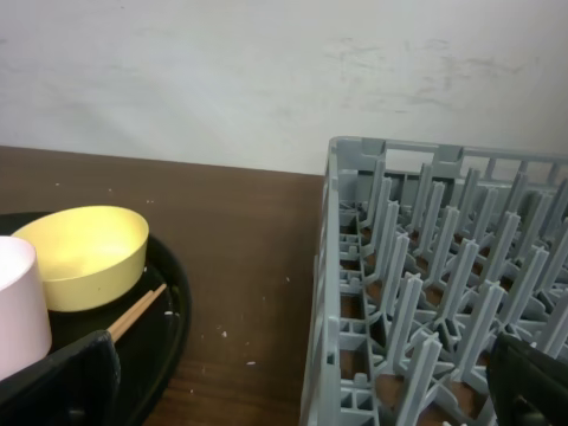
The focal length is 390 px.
Based on this photo, what's the distance between the yellow bowl at 88,256 and point 140,385?
Answer: It's about 18 centimetres.
Based on this photo, what's the distance between point 186,161 and point 104,225?
Answer: It's about 27 centimetres.
Based on this photo, what's the distance between point 174,85 and point 127,340?
Answer: It's about 41 centimetres.
Based on this photo, what's the distance between point 458,104 and point 387,388?
Answer: It's about 44 centimetres.
How far into the scene is the yellow bowl at 88,256, counting from the camera?
Answer: Looks like 40 centimetres.
